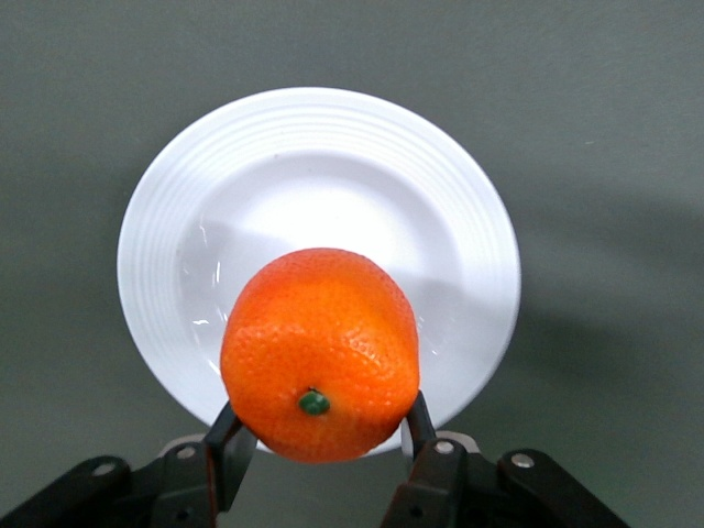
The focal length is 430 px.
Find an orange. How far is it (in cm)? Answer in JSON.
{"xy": [321, 376], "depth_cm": 12.2}
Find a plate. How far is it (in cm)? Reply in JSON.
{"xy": [287, 169], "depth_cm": 22.6}
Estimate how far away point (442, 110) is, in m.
0.23
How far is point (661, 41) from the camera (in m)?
0.22
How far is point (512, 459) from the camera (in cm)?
10.9
